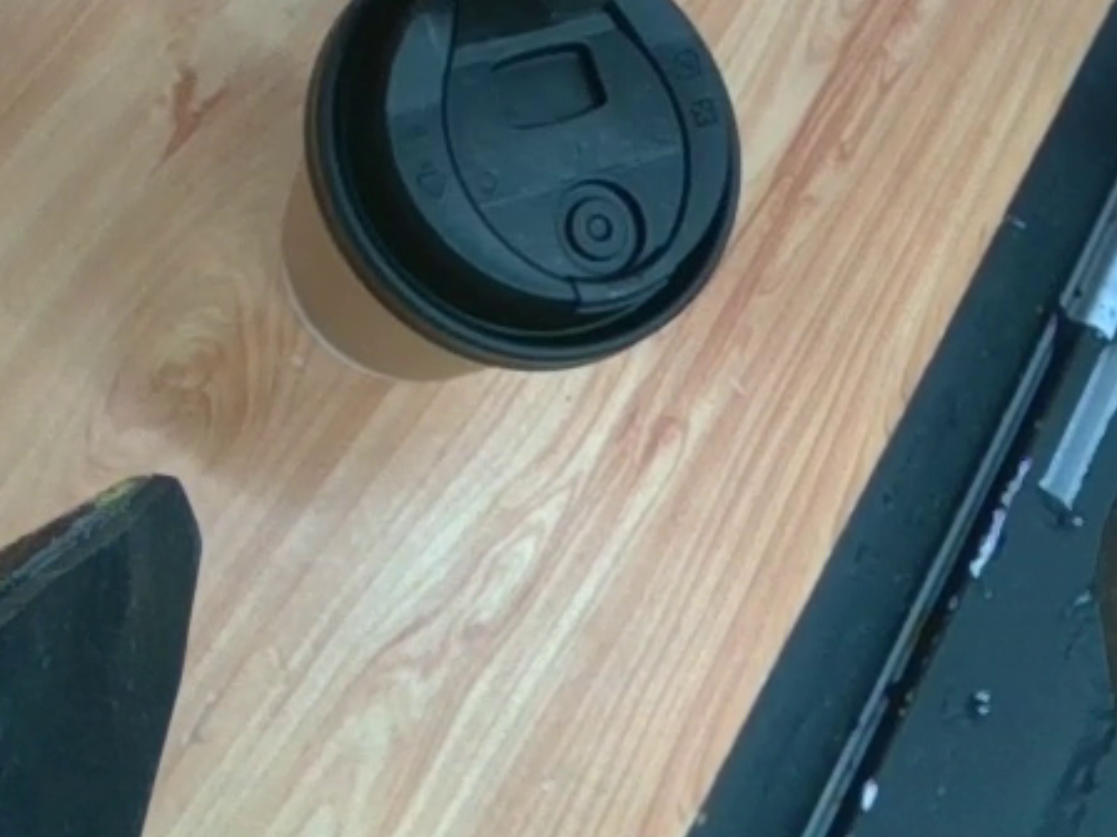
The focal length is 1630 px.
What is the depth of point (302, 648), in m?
0.376
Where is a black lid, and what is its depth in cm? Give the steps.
Pixel: (524, 140)
Opposite edges: (310, 96), (731, 219)
Span in the image = sqrt((731 - 310)**2 + (219 - 96)**2) = 439 px
Physical span ~ 8.4 cm
Depth = focal length * physical span / span in the image = 1630 * 8.4 / 439 = 31.2 cm
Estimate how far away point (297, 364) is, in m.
0.391
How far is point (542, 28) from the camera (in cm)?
30.9
